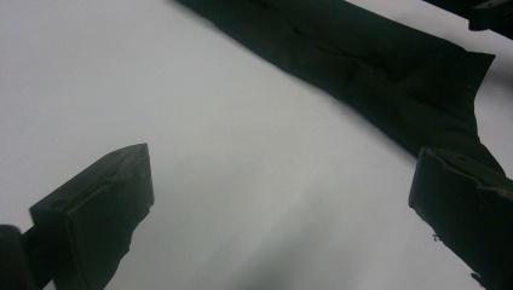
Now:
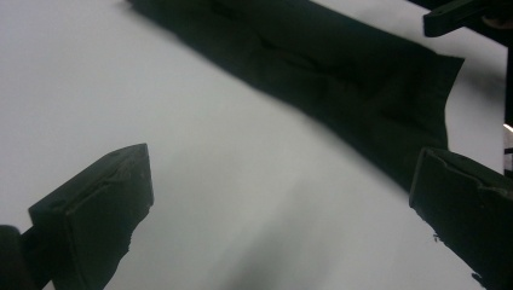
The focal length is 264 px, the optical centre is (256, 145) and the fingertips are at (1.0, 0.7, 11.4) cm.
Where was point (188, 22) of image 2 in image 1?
[224, 10]
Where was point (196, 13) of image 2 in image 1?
[232, 3]
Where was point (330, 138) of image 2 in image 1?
[358, 120]
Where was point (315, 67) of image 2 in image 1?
[344, 53]
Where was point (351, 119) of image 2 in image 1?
[379, 101]
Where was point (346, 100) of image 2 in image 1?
[375, 84]
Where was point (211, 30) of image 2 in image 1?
[245, 18]
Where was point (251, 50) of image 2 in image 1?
[283, 37]
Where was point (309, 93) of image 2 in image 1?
[338, 76]
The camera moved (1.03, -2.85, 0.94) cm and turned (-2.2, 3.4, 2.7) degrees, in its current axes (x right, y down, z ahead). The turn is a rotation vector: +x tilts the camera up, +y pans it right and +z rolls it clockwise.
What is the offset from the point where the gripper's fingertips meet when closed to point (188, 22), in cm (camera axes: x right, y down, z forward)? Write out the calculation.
Match in image 1: (224, 10)
Lens distortion: small
Corrected for the turn = (224, 10) rotated by (2.2, -3.4, -2.7) degrees = (200, -2)
Shift in y = -2 - 22 = -24 px
Pixels from centre = -2 - 145 = -147 px
Depth = (focal length * move down - pixels from centre * move ahead) / shift = (264 * (-2.85) - (-147) * 0.94) / (-24) = (-752.4 - (-138.18)) / (-24) = -614.22 / (-24) = 25.6 cm
Right of the camera ≈ -6.7 cm
Down from the camera ≈ -12.1 cm
From the fingertips = (right, down, depth) - fingertips = (-6.7, -12.1, 25.6) - (1.0, 0.7, 11.4) = (-7.7, -12.8, 14.2) cm
Is that point where the fingertips would close? no
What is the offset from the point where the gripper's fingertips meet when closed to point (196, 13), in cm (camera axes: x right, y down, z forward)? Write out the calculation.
Match in image 1: (232, 3)
Lens distortion: small
Corrected for the turn = (232, 3) rotated by (2.2, -3.4, -2.7) degrees = (208, -10)
Shift in y = -10 - 13 = -23 px
Pixels from centre = -10 - 145 = -155 px
Depth = (focal length * move down - pixels from centre * move ahead) / shift = (264 * (-2.85) - (-155) * 0.94) / (-23) = (-752.4 - (-145.7)) / (-23) = -606.7 / (-23) = 26.4 cm
Right of the camera = (x - centre x) * depth / focal length = (196 - 256) * 26.4 / 264 = -6.0 cm
Down from the camera = (y - centre y) * depth / focal length = (13 - 145) * 26.4 / 264 = -13.2 cm
From the fingertips = (right, down, depth) - fingertips = (-6.0, -13.2, 26.4) - (1.0, 0.7, 11.4) = (-7.0, -13.9, 15.0) cm
Is that point where the fingertips would close? no
